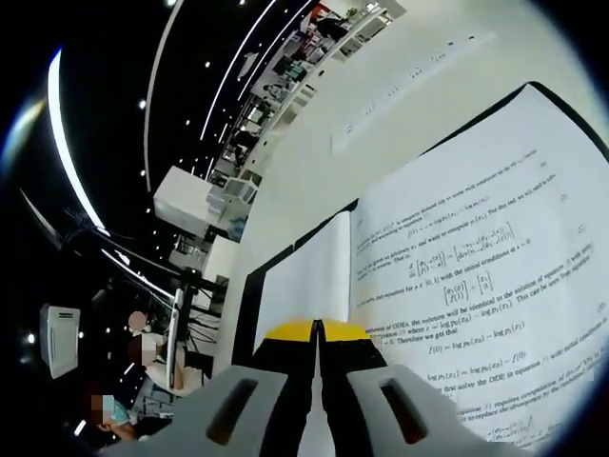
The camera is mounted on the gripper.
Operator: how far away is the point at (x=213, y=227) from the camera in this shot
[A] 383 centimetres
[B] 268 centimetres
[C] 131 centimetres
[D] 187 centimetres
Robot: [A]
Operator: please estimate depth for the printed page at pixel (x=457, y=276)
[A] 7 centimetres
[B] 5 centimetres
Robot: [A]
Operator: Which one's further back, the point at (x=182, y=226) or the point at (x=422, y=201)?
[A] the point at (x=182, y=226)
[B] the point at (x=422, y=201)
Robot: [A]
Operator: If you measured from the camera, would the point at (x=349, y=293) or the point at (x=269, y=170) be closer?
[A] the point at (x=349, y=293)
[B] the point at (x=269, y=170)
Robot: [A]
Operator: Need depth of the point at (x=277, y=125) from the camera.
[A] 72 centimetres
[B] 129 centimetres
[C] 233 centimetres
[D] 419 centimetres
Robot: [C]
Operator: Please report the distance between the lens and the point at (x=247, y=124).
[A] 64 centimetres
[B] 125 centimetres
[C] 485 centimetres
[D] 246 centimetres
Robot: [C]
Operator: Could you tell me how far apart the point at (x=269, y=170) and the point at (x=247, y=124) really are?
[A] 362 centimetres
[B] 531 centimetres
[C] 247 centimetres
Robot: [B]
